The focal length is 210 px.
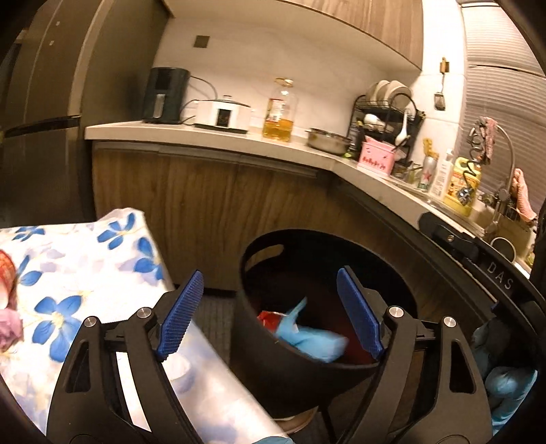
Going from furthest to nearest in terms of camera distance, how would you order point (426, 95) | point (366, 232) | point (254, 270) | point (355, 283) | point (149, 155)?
1. point (426, 95)
2. point (149, 155)
3. point (366, 232)
4. point (254, 270)
5. point (355, 283)

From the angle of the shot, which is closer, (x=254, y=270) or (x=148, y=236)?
(x=254, y=270)

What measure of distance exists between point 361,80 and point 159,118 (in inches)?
50.30

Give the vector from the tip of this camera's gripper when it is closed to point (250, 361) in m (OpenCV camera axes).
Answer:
(-0.019, 0.108, 0.040)

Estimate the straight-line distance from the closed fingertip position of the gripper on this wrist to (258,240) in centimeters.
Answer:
13.3

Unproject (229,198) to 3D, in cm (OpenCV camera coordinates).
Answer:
(-15.0, -6.8, 75.6)

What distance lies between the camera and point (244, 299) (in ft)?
0.538

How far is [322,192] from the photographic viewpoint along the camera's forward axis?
0.803 metres

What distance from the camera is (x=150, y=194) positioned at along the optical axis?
0.693 meters

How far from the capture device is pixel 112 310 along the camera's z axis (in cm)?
17.6

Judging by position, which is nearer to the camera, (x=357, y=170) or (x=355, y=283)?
(x=355, y=283)

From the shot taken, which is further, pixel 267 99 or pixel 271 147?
pixel 267 99

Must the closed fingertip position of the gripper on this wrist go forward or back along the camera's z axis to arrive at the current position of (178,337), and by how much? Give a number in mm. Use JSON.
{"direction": "back", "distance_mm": 58}

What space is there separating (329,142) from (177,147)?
767 millimetres

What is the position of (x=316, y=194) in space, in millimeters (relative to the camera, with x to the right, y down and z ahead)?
(181, -91, 803)

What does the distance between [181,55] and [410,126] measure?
138.9cm

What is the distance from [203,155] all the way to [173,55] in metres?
0.864

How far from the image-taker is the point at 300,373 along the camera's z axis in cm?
13.0

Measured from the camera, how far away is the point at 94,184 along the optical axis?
0.623m

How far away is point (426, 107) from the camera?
31.71 inches

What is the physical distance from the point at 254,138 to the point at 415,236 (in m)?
0.665

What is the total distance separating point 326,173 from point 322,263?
0.519 metres

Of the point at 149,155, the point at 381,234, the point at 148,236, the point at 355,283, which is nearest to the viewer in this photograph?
the point at 355,283

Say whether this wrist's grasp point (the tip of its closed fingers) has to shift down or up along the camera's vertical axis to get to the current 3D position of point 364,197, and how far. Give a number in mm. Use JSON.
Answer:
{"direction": "up", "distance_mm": 93}

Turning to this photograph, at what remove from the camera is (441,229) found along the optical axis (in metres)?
0.272

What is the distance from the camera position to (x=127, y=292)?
0.210 metres

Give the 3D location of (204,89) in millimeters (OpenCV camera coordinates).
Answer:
(-386, -741, 1001)
